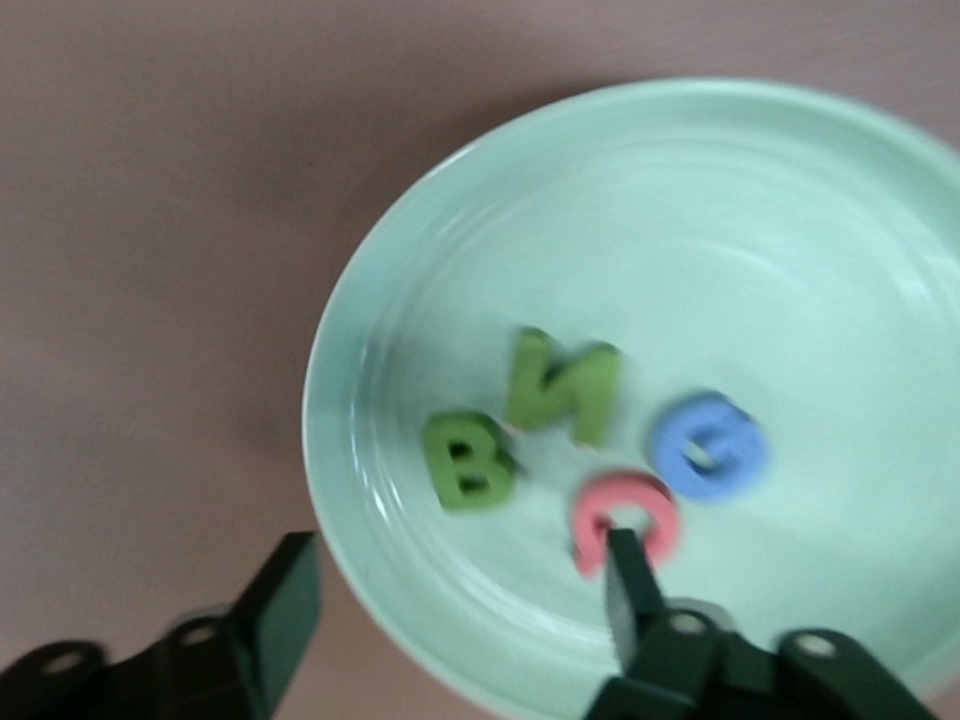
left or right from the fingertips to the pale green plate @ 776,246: right
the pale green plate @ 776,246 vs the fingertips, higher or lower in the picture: higher
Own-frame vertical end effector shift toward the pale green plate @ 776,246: up
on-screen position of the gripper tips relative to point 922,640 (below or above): above
